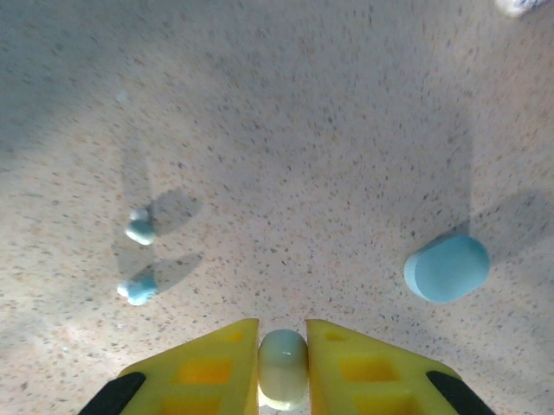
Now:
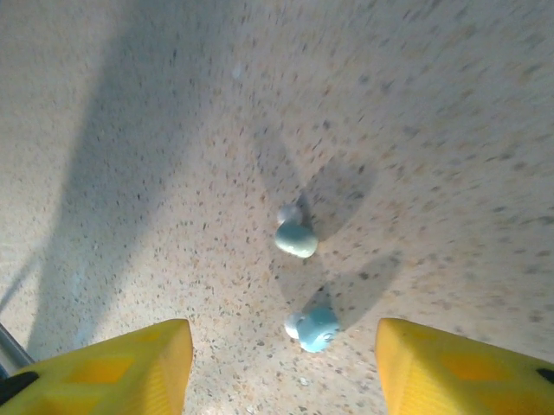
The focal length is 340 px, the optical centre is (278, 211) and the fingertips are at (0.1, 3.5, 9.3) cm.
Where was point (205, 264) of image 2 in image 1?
[48, 233]
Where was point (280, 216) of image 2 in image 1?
[134, 215]
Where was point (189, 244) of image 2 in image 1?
[32, 213]
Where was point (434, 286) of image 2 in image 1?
[216, 274]
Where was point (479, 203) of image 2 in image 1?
[248, 236]
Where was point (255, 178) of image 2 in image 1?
[116, 181]
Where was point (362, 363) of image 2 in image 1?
[165, 314]
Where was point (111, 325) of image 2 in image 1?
out of view
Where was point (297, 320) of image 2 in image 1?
[128, 284]
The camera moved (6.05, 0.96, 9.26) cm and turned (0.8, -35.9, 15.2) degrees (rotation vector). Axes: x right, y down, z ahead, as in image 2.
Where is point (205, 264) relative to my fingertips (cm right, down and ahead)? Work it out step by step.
Match in image 1: (48, 233)
Lens distortion: small
Corrected for the turn = (48, 233) rotated by (-0.8, 35.9, -15.2) degrees = (298, 258)
Parallax in x = 298 - 205 = 93 px
Pixels from centre = 298 - 278 = 20 px
Depth = (focal length * move right - pixels from centre * move ahead) / parallax = (340 * 6.05 - 20 * 9.26) / 93 = (2057 - 185.2) / 93 = 1871.8 / 93 = 20.1 cm
Right of the camera = (x - centre x) * depth / focal length = (205 - 278) * 20.1 / 340 = -4.3 cm
Down from the camera = (y - centre y) * depth / focal length = (264 - 211) * 20.1 / 340 = 3.1 cm
From the fingertips = (right, down, depth) - fingertips = (-4.3, 3.1, 20.1) - (0.1, 3.5, 9.3) = (-4.4, -0.4, 10.8) cm
Between the fingers? no
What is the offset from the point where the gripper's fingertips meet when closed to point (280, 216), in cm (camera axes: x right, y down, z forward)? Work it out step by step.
Match in image 1: (134, 215)
Lens distortion: small
Corrected for the turn = (134, 215) rotated by (-0.8, 35.9, -15.2) degrees = (360, 227)
Parallax in x = 360 - 280 = 80 px
Pixels from centre = 360 - 278 = 82 px
Depth = (focal length * move right - pixels from centre * move ahead) / parallax = (340 * 6.05 - 82 * 9.26) / 80 = (2057 - 759.32) / 80 = 1297.68 / 80 = 16.2 cm
Right of the camera = (x - centre x) * depth / focal length = (280 - 278) * 16.2 / 340 = 0.1 cm
Down from the camera = (y - centre y) * depth / focal length = (216 - 211) * 16.2 / 340 = 0.2 cm
From the fingertips = (right, down, depth) - fingertips = (0.1, 0.2, 16.2) - (0.1, 3.5, 9.3) = (0.0, -3.3, 6.9) cm
Between the fingers? no
